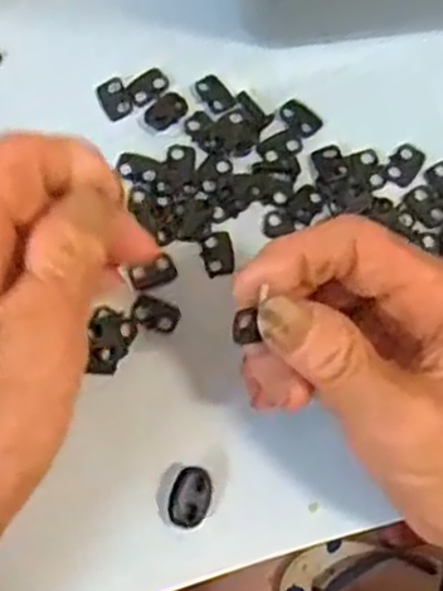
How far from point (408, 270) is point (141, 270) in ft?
0.36

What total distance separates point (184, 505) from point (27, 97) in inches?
7.19

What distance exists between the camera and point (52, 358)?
0.21 metres

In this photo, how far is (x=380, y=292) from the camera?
10.26 inches

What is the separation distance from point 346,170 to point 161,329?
101mm

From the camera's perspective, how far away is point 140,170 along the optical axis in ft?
1.10

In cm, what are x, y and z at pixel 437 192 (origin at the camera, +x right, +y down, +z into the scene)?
(8.7, -4.1, 34.1)

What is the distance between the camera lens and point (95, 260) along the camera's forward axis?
8.90 inches

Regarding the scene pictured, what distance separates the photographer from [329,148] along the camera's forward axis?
345 millimetres

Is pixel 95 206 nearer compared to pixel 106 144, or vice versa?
pixel 95 206

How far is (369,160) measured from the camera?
34.5cm

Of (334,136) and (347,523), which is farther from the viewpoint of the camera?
(334,136)

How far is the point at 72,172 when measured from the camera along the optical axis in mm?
246

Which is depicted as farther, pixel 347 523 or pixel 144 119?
pixel 144 119

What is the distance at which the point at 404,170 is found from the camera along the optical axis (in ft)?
1.13

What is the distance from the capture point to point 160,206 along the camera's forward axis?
0.33 m

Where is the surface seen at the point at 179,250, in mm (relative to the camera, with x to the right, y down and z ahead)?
(-17, -18, 326)

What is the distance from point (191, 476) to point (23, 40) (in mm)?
200

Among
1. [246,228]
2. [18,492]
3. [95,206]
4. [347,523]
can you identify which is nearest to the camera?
[18,492]

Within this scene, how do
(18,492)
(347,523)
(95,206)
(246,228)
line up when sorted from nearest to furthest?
(18,492), (95,206), (347,523), (246,228)

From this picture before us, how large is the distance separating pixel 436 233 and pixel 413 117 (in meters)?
0.05

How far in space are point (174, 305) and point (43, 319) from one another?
106mm

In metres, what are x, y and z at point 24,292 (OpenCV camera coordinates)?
(-0.054, -0.001, 0.220)
